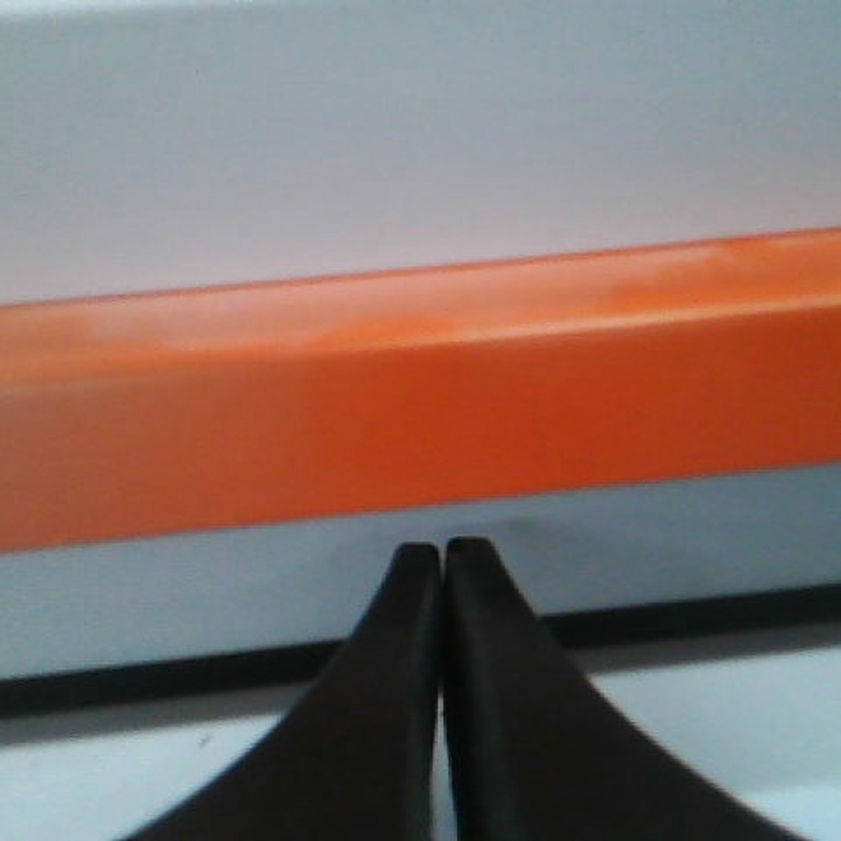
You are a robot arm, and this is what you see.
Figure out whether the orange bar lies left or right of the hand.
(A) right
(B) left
(B)

